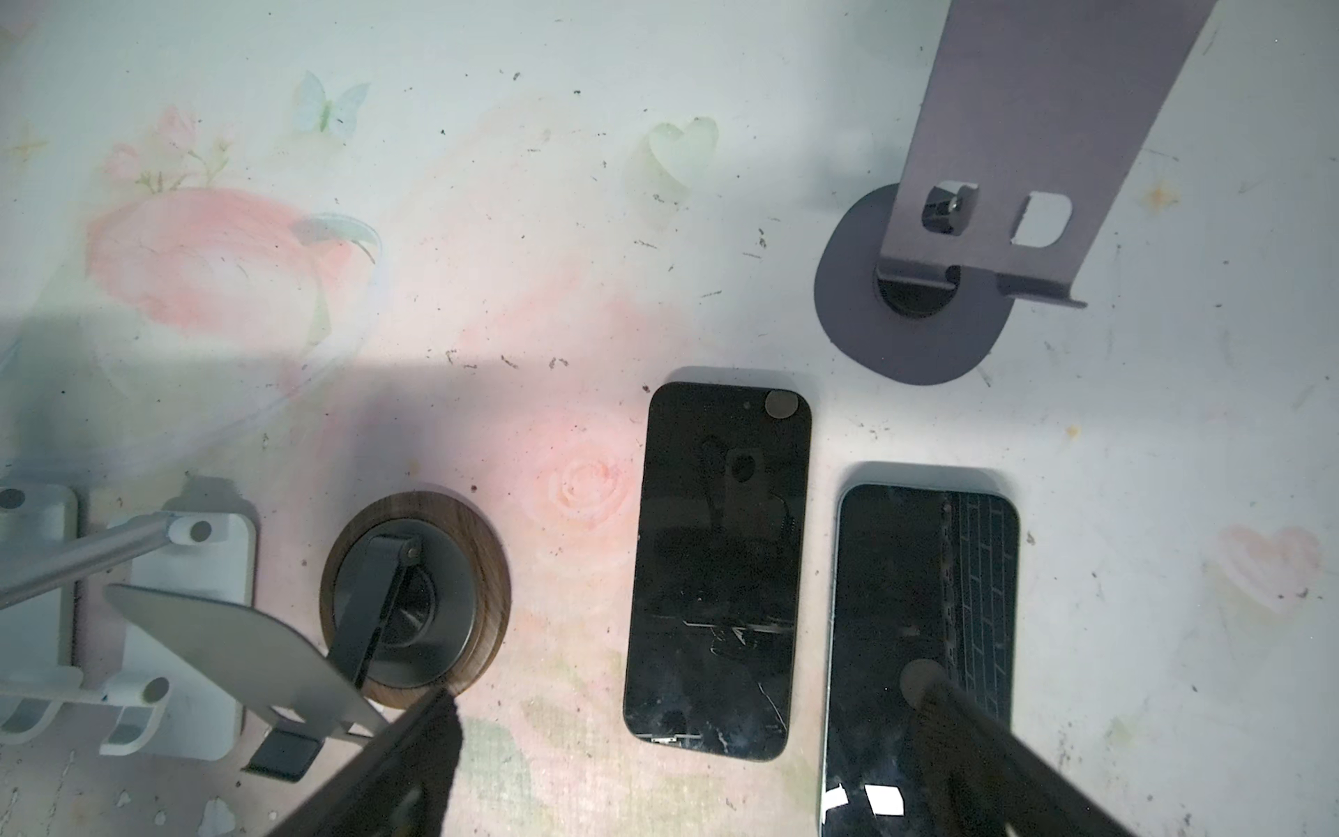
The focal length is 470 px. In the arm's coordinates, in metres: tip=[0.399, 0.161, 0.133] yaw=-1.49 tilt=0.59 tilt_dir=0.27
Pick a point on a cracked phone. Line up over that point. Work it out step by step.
Cracked phone: at (727, 437)
Where the gripper would land: (710, 590)
Offset right in the image ~ 0.008 m
Offset up in the image ~ 0.063 m
Image right, in the arm's axes = (cos(yaw), sin(yaw)) = (cos(-1.49), sin(-1.49)) = (0.081, -0.997)
Image up, in the arm's axes = (-sin(yaw), cos(yaw)) = (0.997, 0.081)
Move = offset right * image right + offset up * image up = 0.008 * (0.081, -0.997) + 0.063 * (0.997, 0.081) = (0.063, -0.003) m
Goal = tip + move = (0.399, 0.161) + (0.063, -0.003) = (0.462, 0.158) m
Length of the move = sqrt(0.063**2 + (-0.003)**2) = 0.063 m
Lined up already (within 0.02 m)? 0.063 >= 0.02, so no
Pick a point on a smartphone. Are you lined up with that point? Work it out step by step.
Smartphone: at (927, 547)
Where the gripper would land: (710, 590)
Offset right in the image ~ 0.091 m
Offset up in the image ~ 0.020 m
Image right, in the arm's axes = (cos(yaw), sin(yaw)) = (cos(-1.49), sin(-1.49)) = (0.081, -0.997)
Image up, in the arm's axes = (-sin(yaw), cos(yaw)) = (0.997, 0.081)
Move = offset right * image right + offset up * image up = 0.091 * (0.081, -0.997) + 0.020 * (0.997, 0.081) = (0.027, -0.089) m
Goal = tip + move = (0.399, 0.161) + (0.027, -0.089) = (0.426, 0.072) m
Length of the move = sqrt(0.027**2 + (-0.089)**2) = 0.093 m
Lined up (within 0.02 m)? 0.093 >= 0.02, so no
